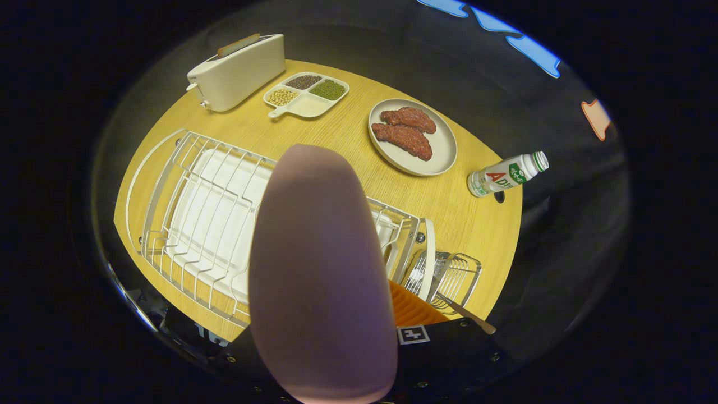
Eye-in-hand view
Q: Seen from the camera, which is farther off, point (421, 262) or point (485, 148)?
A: Point (485, 148).
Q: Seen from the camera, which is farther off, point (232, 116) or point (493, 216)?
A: Point (493, 216).
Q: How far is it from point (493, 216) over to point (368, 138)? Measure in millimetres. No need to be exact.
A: Estimated: 341 mm.
